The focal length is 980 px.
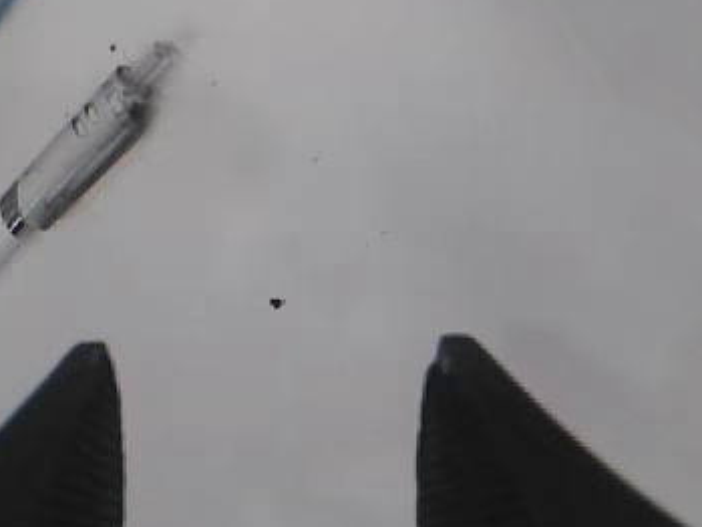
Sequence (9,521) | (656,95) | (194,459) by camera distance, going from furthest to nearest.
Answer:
(194,459), (656,95), (9,521)

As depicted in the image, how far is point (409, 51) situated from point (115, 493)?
144mm

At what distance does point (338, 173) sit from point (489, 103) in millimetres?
40

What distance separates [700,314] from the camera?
235 millimetres

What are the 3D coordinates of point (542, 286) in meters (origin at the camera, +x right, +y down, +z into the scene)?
(0.045, 0.005, 0.239)

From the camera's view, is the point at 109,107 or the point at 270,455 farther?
the point at 270,455

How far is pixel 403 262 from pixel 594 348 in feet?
0.159

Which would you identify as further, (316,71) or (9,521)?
(316,71)

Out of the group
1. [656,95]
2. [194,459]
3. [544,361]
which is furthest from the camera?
[194,459]

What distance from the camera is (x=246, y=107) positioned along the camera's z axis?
0.240 m

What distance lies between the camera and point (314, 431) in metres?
0.260

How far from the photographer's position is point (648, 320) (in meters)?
0.237

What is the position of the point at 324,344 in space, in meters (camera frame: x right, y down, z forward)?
(-0.007, 0.020, 0.253)

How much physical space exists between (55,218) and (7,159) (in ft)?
0.069

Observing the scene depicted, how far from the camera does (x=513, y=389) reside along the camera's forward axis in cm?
10.7

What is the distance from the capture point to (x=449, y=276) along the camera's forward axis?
243 millimetres

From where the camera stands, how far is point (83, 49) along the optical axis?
0.244 metres

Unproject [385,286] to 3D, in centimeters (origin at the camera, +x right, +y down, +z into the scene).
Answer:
(0.8, 0.6, 24.6)

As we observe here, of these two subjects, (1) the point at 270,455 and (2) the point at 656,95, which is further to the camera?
(1) the point at 270,455

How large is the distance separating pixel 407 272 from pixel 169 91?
0.244ft

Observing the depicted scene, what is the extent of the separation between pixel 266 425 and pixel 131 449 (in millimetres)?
39

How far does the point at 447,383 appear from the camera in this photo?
10.8 cm

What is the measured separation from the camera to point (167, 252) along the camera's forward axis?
0.254m
